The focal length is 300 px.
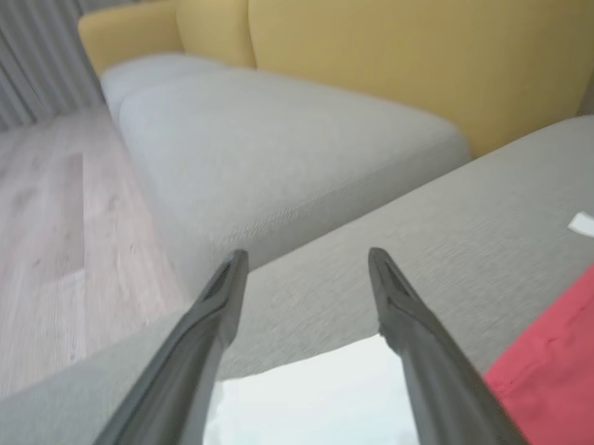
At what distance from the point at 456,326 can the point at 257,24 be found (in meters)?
1.338

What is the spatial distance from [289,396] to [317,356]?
3.0 cm

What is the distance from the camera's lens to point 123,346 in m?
0.241

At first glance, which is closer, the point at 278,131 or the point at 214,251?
the point at 214,251

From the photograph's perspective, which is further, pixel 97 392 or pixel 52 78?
pixel 52 78

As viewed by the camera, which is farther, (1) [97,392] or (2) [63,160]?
(2) [63,160]

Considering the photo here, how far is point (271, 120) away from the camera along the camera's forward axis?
61.6cm

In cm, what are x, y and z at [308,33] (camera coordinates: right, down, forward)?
(3.5, -58.4, 94.4)

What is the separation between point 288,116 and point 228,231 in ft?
1.069

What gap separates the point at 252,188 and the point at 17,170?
196.7cm

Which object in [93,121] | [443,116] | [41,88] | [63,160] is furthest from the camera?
[41,88]

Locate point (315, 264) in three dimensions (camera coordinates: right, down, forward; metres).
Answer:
(0.017, 0.039, 0.278)

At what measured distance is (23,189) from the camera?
1.466 metres

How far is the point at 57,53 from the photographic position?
8.274 ft

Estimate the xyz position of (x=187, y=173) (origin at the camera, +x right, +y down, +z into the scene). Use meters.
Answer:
(-0.185, -0.083, 0.518)

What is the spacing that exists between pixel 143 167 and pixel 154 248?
0.354m

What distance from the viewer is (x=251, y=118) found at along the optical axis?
0.645 meters

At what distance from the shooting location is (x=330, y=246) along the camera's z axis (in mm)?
301

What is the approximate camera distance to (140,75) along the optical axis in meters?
1.469

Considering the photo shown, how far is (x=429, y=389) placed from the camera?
0.061m

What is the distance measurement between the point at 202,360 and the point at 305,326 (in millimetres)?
157

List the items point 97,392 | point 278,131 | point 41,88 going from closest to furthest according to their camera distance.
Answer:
1. point 97,392
2. point 278,131
3. point 41,88

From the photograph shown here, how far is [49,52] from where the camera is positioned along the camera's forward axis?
2.490m
